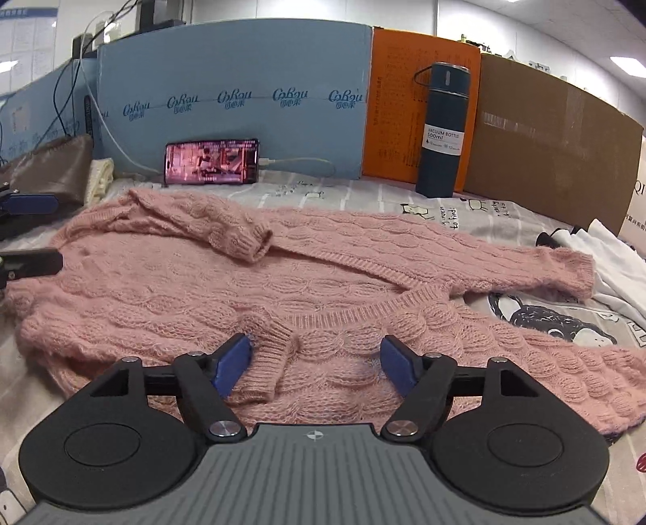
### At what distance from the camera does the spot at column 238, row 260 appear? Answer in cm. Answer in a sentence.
The camera is separated from the spot at column 238, row 260 by 23.6cm.

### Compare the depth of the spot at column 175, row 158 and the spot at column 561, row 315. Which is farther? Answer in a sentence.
Looking at the spot at column 175, row 158 and the spot at column 561, row 315, the one further back is the spot at column 175, row 158.

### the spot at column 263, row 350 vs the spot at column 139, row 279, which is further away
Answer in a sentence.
As for the spot at column 263, row 350 and the spot at column 139, row 279, the farther away is the spot at column 139, row 279.

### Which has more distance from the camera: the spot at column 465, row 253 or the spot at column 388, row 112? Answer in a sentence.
In terms of distance to the camera, between the spot at column 388, row 112 and the spot at column 465, row 253 the larger belongs to the spot at column 388, row 112.

